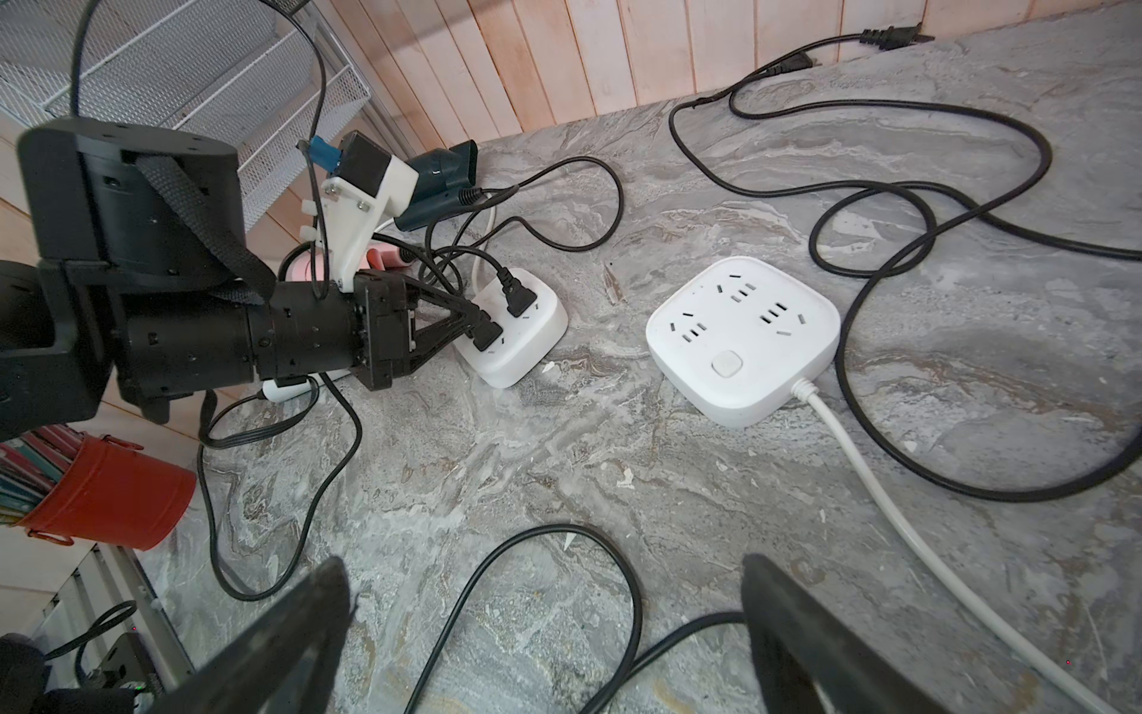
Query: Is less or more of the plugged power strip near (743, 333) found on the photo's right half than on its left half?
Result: more
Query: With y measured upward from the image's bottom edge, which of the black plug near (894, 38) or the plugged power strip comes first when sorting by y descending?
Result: the black plug
